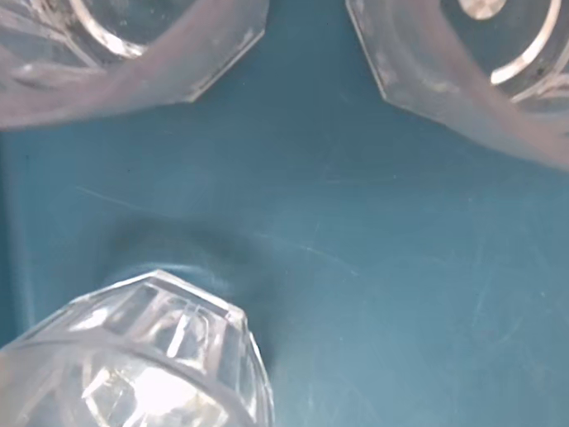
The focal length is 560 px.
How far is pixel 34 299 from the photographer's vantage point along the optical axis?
0.17 metres

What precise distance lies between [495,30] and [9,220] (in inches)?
5.69

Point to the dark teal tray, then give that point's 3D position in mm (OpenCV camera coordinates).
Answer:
(523, 390), at (76, 53, 172)

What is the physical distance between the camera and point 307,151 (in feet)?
0.53

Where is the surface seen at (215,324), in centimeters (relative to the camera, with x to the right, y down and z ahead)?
(-2.0, 3.2, 16.4)

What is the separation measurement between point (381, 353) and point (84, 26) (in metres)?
0.12

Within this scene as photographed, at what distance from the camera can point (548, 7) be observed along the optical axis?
15.4 centimetres

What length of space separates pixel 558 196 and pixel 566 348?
4.5 centimetres

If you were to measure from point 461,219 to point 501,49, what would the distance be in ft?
0.14

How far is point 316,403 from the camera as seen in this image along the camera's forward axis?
172 mm

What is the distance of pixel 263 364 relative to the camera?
170 mm

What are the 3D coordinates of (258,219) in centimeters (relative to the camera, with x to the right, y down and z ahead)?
(-0.8, 0.2, 16.5)

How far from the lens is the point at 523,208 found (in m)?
0.17

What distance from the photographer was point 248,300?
16.7cm

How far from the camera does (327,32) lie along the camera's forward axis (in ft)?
0.52
